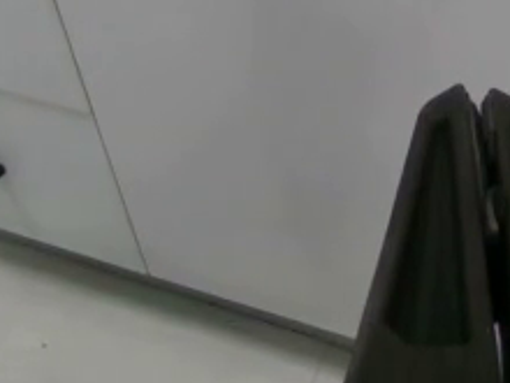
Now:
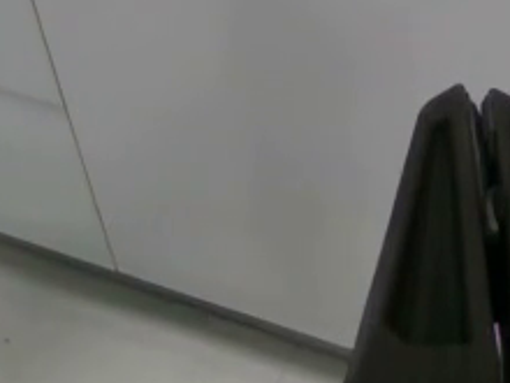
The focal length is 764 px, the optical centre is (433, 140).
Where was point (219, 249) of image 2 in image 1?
[247, 251]
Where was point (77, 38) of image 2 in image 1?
[102, 46]
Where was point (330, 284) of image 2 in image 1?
[357, 283]
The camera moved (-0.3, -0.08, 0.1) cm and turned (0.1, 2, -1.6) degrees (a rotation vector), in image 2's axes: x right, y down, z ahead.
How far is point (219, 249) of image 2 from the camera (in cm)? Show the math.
Match in image 1: (247, 251)
Lens distortion: small
Corrected for the turn = (247, 251) rotated by (-0.1, -2, 1.6) degrees = (215, 248)
Shift in x = 215 - 219 = -4 px, too small to triangulate
Depth by eye ≈ 66.7 cm
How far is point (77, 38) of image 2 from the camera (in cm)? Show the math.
Match in image 1: (102, 46)
Lens distortion: small
Corrected for the turn = (102, 46) rotated by (-0.1, -2, 1.6) degrees = (73, 36)
Shift in x = 73 - 77 = -4 px, too small to triangulate
Depth by eye ≈ 55.2 cm
